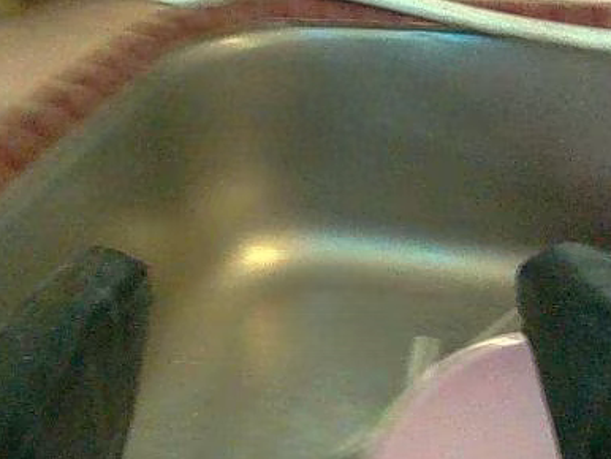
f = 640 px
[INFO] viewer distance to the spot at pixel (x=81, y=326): 0.072 m
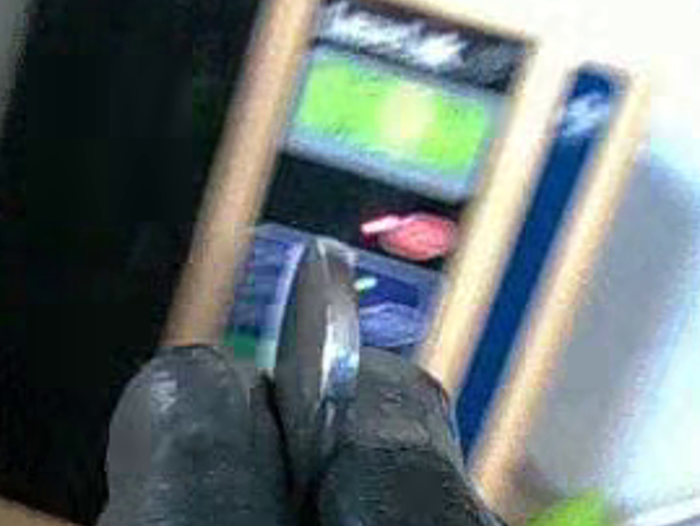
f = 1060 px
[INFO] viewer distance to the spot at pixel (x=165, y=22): 0.354 m
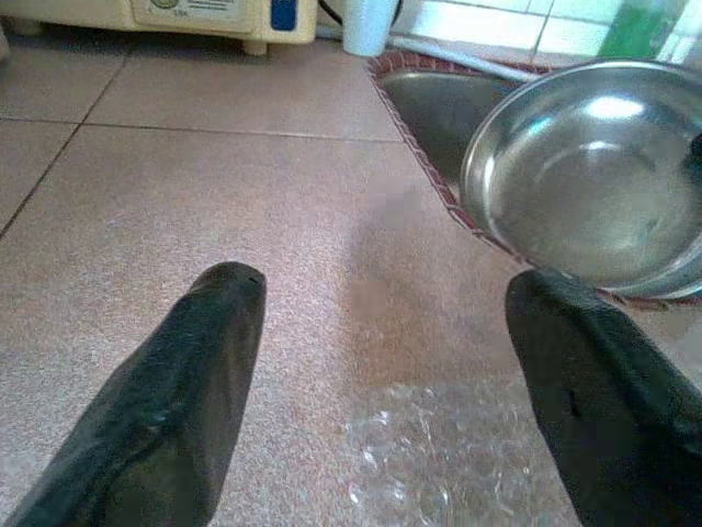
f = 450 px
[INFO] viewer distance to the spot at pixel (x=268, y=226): 0.193 m
